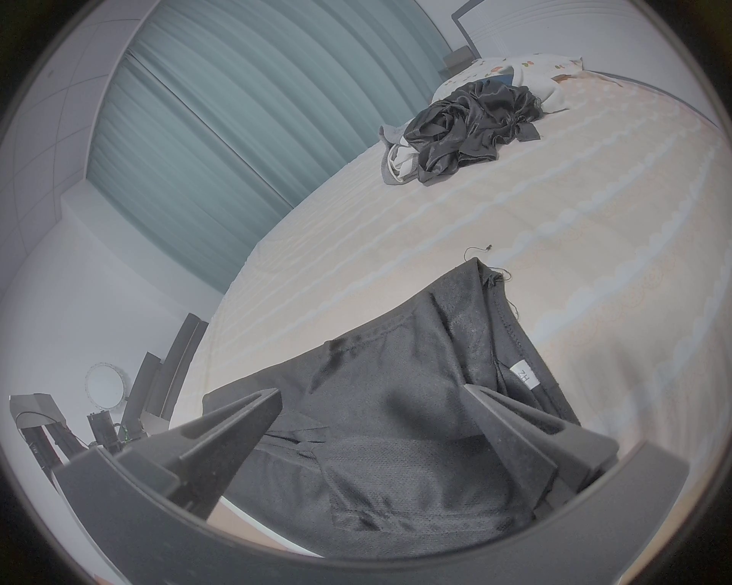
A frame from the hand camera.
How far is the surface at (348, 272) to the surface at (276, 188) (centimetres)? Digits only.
160.7
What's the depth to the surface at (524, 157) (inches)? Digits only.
8.1
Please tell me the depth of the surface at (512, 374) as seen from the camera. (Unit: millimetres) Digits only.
105
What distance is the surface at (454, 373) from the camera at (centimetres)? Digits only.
12.5
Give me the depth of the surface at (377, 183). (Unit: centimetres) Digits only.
47.6
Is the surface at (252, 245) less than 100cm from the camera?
No.
